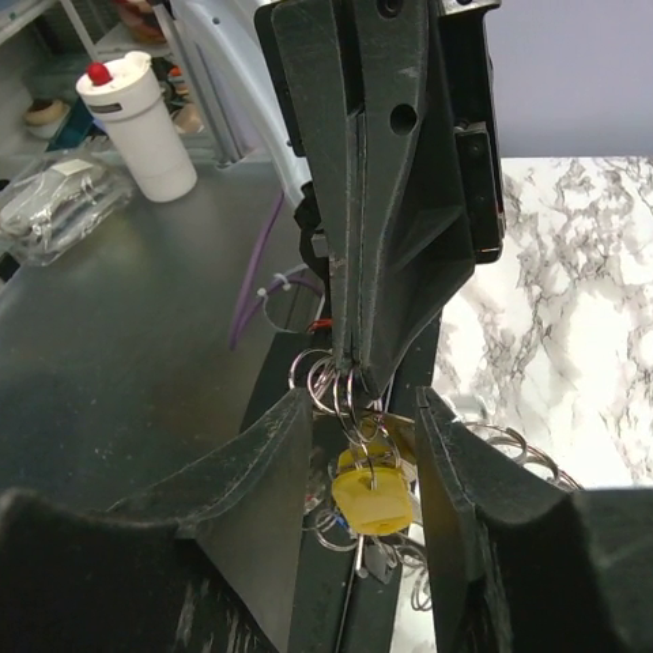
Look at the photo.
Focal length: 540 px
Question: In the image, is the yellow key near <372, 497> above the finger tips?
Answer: No.

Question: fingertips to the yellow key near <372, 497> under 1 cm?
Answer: No.

